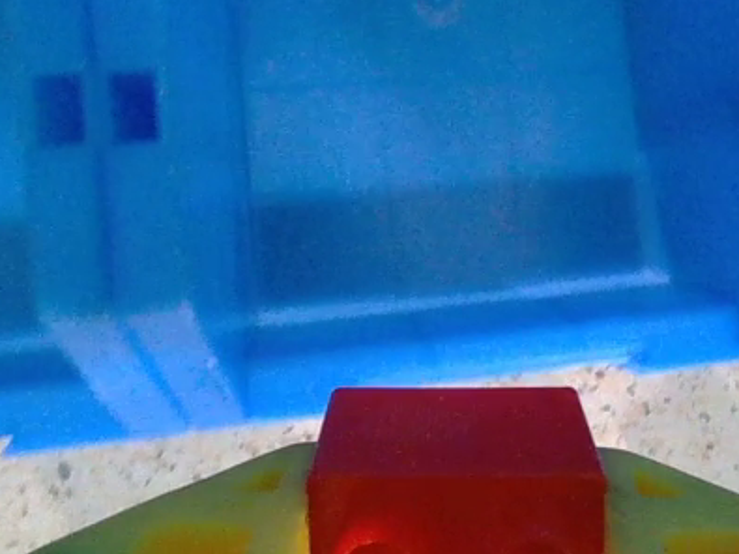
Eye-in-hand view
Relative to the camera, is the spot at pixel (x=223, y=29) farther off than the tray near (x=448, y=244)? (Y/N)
N

